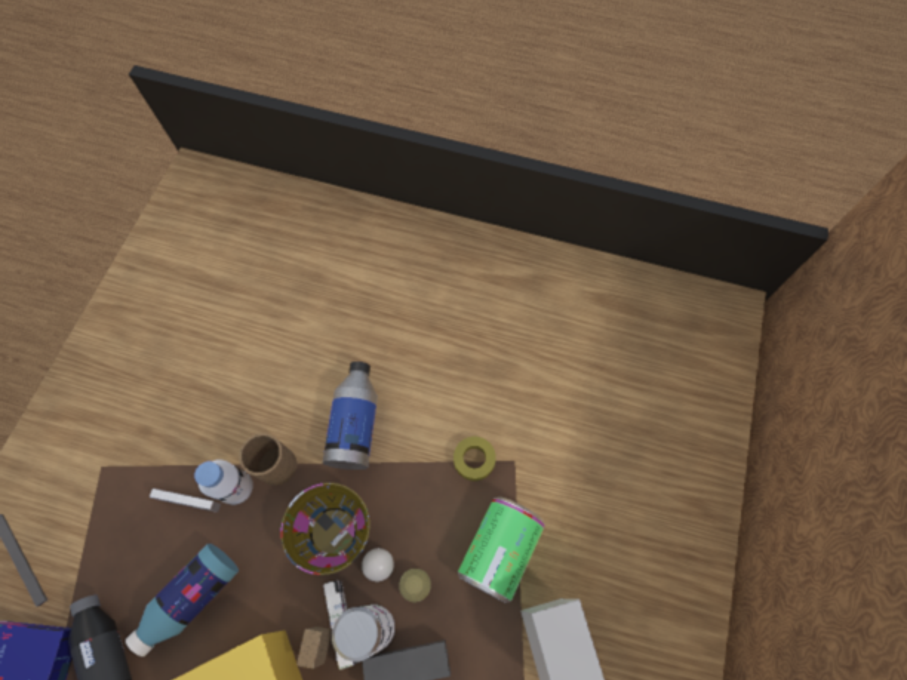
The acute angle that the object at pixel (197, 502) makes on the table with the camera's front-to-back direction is 76°.
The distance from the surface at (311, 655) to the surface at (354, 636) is 4 inches.
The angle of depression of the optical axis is 67°.
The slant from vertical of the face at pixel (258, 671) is 90°.
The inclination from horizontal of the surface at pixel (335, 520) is 0°.
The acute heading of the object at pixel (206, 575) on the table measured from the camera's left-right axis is 48°.
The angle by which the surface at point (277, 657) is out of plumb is 0°.
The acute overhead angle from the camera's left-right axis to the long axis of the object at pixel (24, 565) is 51°.
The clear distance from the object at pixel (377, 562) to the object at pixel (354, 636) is 1 inch.
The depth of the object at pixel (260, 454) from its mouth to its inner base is 3 inches.
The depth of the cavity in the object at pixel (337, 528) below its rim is 2 inches.
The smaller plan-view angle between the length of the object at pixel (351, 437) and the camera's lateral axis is 85°.
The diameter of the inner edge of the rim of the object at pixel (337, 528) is 4 inches.
